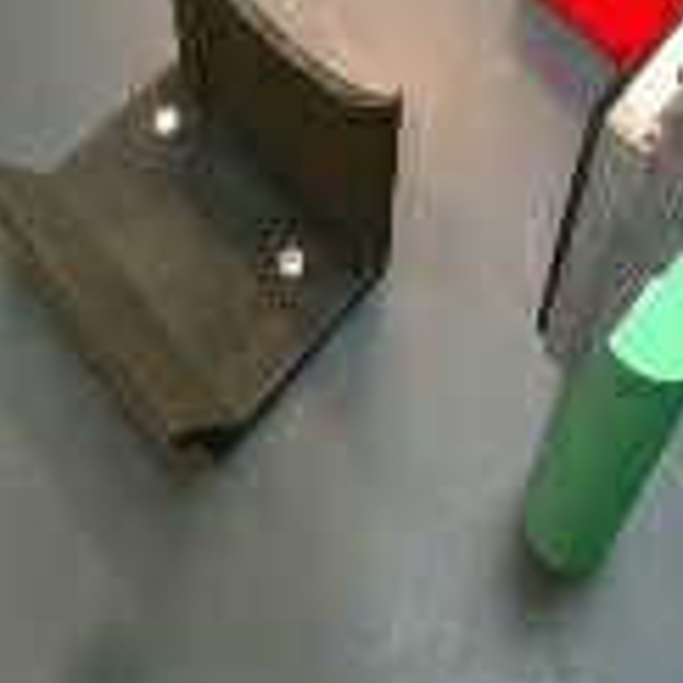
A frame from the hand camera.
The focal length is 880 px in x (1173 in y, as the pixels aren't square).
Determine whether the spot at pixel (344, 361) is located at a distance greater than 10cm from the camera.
Yep.

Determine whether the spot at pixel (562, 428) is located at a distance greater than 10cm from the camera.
Yep.

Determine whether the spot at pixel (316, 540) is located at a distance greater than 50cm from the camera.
Nope.

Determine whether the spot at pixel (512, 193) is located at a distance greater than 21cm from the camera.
Yep.

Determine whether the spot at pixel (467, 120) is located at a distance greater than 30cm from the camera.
Yep.

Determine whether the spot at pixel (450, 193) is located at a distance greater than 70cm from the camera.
Nope.

